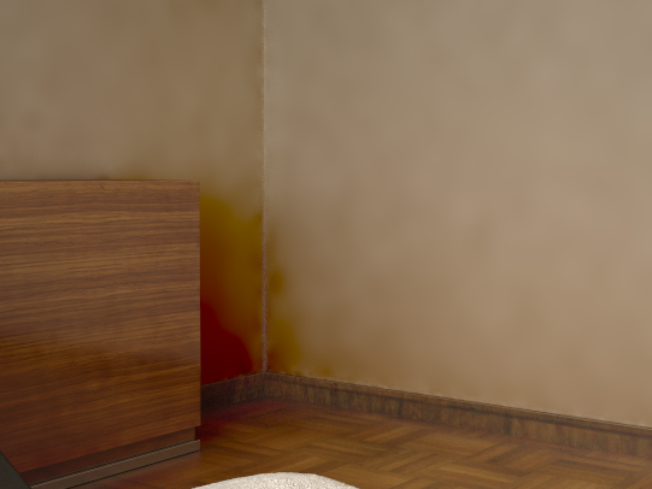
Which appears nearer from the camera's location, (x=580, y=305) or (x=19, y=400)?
(x=19, y=400)

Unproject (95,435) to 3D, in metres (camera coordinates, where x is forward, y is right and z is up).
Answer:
(3.25, -0.68, -0.57)

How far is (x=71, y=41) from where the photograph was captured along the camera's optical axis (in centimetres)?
365

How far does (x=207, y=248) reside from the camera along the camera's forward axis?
13.7 feet

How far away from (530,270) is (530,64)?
71cm

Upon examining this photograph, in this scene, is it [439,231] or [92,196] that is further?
[439,231]

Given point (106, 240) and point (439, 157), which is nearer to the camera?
point (106, 240)

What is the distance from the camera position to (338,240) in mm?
4184

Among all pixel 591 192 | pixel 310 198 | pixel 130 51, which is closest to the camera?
pixel 591 192

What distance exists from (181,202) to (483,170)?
42.2 inches

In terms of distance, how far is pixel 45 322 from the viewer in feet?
10.1

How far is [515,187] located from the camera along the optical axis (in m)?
3.67

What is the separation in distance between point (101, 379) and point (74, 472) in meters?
0.28

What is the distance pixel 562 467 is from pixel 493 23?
153 centimetres

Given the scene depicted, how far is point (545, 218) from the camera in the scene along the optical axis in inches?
142

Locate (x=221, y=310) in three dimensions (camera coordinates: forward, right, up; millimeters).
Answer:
(4253, -411, -258)

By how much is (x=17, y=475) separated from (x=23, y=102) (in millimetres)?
1881

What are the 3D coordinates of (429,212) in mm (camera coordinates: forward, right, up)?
(3906, 383, 118)

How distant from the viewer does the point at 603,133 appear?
345 centimetres

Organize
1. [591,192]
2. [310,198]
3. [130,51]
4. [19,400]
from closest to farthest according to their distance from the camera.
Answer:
[19,400]
[591,192]
[130,51]
[310,198]

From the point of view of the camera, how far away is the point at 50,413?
10.2ft

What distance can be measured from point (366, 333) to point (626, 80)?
4.60 ft

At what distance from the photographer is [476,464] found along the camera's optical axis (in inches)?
133
